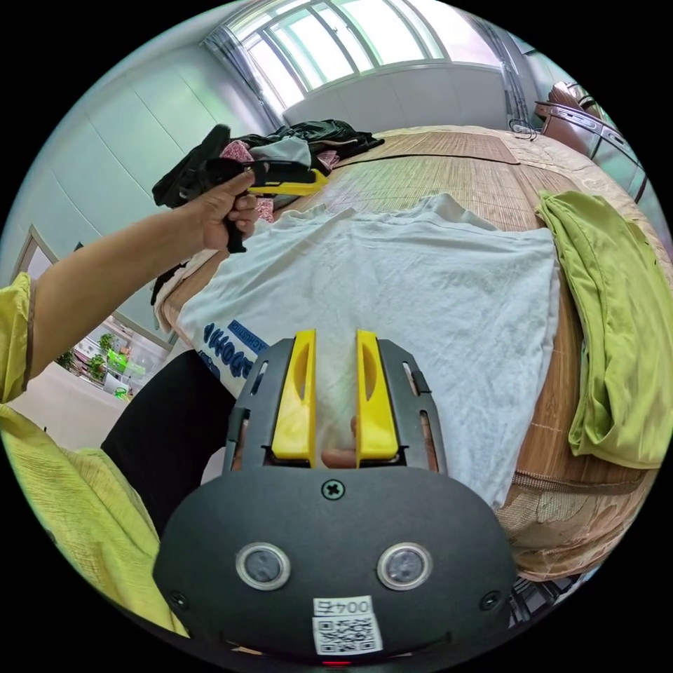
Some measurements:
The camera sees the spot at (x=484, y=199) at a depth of 0.241 m.
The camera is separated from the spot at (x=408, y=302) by 0.188 m.
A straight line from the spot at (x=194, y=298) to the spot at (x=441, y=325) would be 0.508 m long.
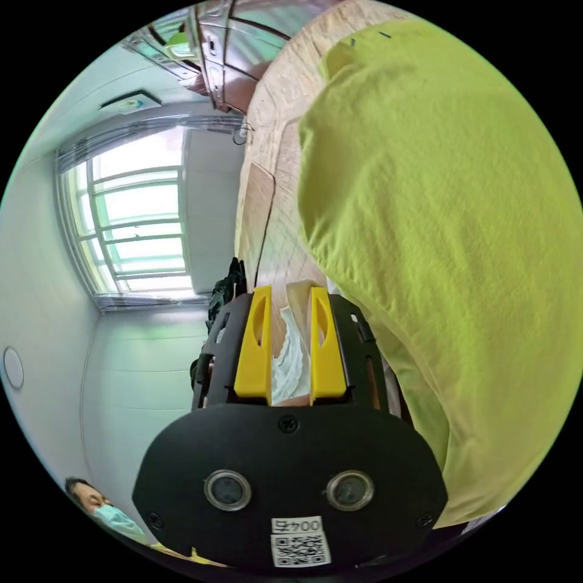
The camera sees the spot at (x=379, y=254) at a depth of 0.121 m.
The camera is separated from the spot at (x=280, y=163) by 0.416 m.
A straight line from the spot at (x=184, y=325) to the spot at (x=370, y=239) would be 3.074 m long.
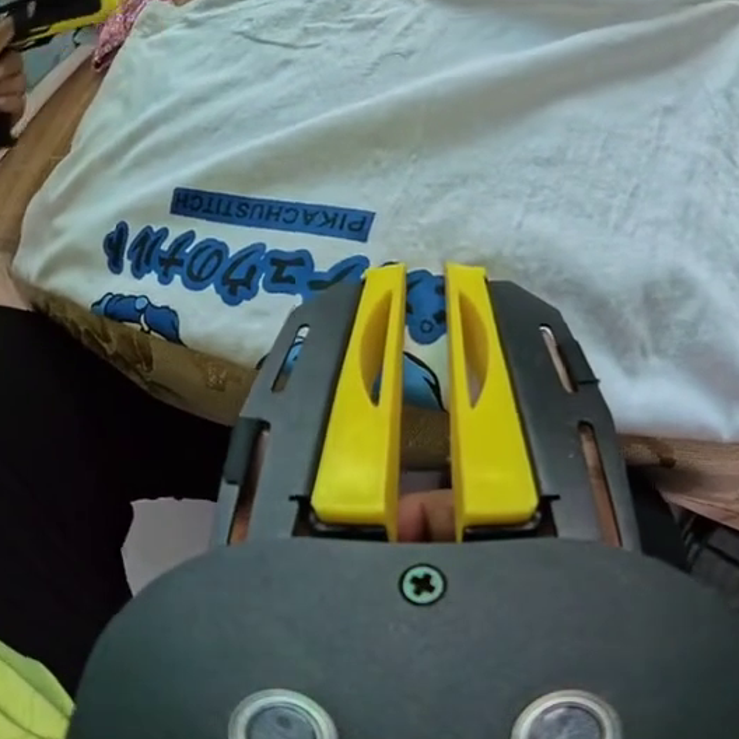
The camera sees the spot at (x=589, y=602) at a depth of 0.045 m.
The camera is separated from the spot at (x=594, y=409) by 0.072 m.
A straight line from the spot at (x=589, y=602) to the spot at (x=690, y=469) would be 0.168 m long.
